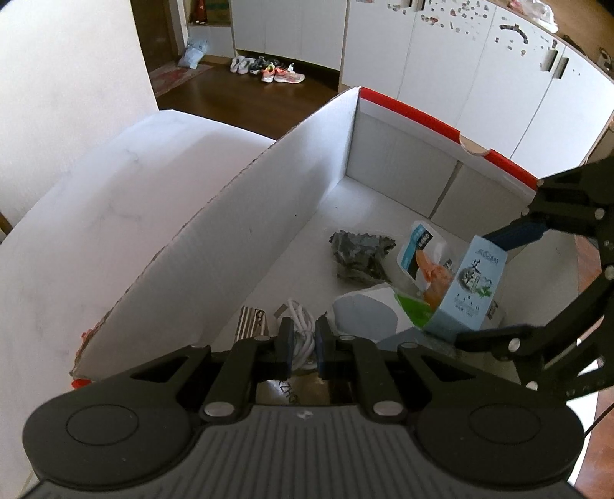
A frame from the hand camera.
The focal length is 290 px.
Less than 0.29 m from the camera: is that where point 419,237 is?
yes
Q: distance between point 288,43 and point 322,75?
approx 0.347 m
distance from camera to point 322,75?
1.745 m, roughly.
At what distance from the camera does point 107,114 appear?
Somewhere near 0.772 m.
